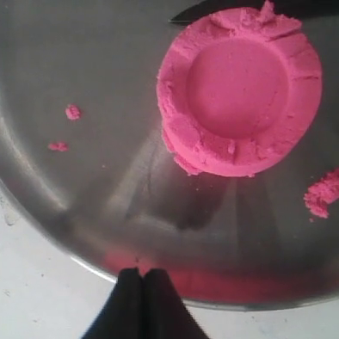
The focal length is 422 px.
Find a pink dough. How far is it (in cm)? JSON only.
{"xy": [238, 90], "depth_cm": 16.3}
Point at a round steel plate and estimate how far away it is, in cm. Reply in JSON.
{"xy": [20, 172], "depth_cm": 19.8}
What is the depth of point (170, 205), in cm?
19.3
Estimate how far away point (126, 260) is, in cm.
18.9
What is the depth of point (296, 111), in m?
0.157
